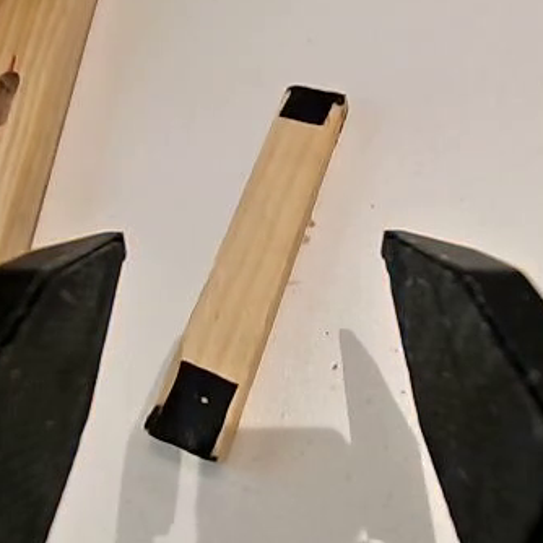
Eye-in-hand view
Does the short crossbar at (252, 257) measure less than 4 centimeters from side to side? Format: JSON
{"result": true}
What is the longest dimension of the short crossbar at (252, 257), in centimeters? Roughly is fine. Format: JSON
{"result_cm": 13}
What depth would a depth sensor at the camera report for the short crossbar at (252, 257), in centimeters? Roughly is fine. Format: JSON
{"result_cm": 16}
